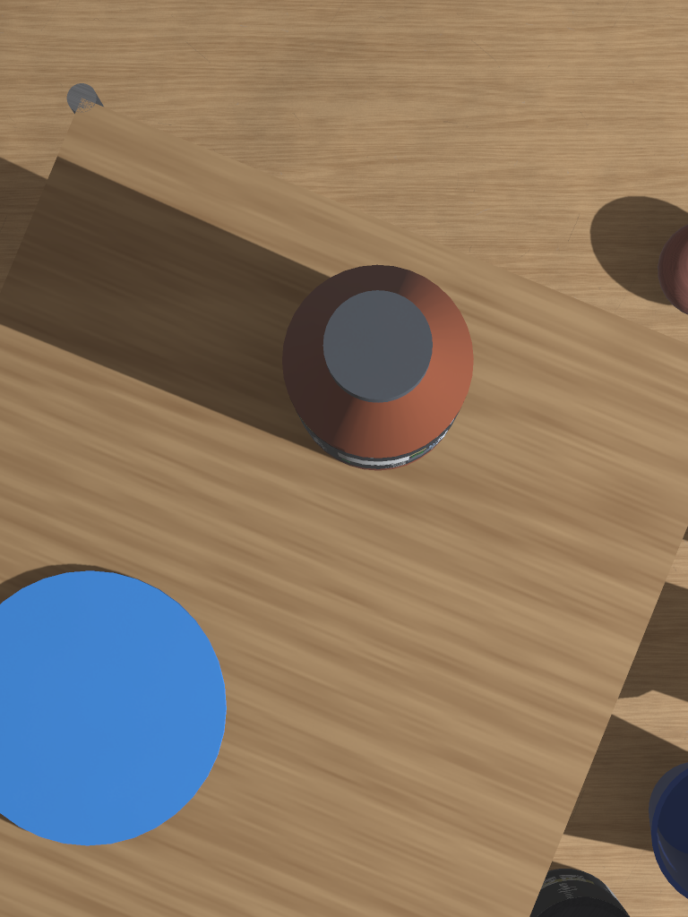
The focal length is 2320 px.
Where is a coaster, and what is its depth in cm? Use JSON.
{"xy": [103, 707], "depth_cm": 78.4}
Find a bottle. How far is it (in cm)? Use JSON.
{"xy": [377, 365], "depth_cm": 63.5}
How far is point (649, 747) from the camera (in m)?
1.324
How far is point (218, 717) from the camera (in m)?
0.783
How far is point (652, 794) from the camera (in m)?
1.302
